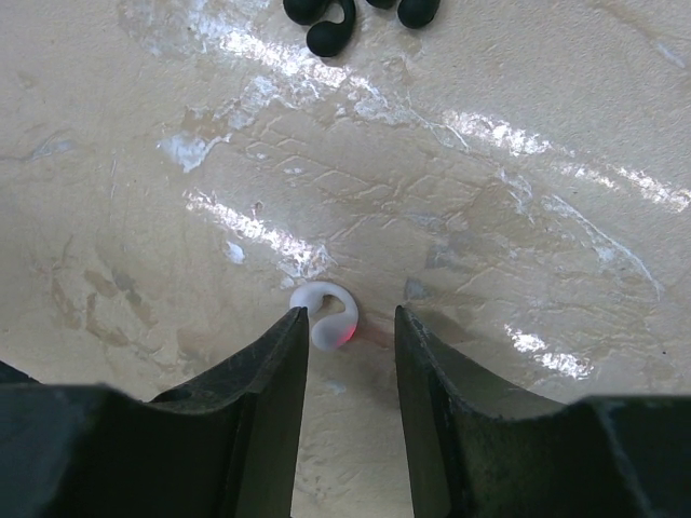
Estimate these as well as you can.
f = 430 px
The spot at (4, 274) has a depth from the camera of 8.3 inches.
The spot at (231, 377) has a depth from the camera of 3.3 inches.
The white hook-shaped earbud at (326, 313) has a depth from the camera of 6.8 inches.
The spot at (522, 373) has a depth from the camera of 6.3 inches.
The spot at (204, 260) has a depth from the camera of 7.2 inches.
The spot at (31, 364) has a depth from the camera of 8.5 inches.
